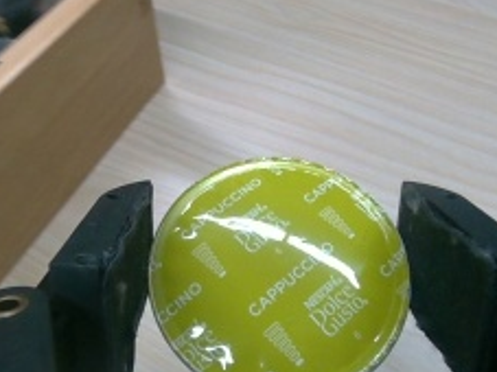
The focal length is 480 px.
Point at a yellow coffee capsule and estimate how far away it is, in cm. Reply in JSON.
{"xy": [281, 263], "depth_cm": 8.7}
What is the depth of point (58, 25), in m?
0.178
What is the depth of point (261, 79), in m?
0.267
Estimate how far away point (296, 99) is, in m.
0.258
